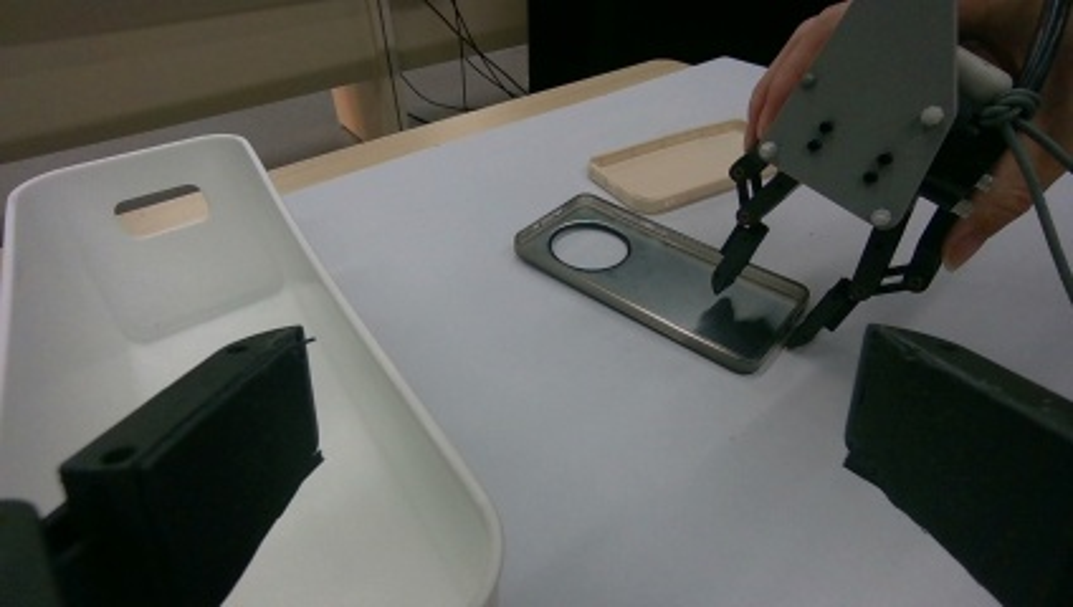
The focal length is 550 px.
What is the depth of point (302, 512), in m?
0.23
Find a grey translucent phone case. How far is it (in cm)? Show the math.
Position in the image: (659, 276)
Edges: (545, 217), (785, 336)
Size in pixels = √((785 − 545)² + (336 − 217)²) = 268 px
Physical size ≈ 17.6 cm
Depth = focal length × physical size ÷ size in pixels = 550 × 17.6 ÷ 268 = 36.1 cm
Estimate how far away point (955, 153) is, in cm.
17.8
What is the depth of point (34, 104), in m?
1.27
